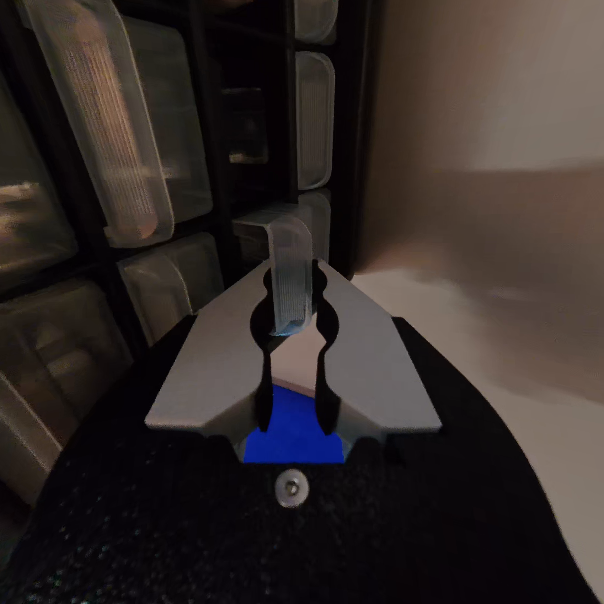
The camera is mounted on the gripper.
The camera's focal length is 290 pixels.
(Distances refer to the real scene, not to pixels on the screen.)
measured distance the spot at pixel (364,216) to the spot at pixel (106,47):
159 mm
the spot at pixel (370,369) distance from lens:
79 mm
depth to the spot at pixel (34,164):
61 mm
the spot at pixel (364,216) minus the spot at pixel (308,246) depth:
71 mm
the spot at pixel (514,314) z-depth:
170 mm
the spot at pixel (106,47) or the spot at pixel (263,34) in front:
The spot at pixel (106,47)
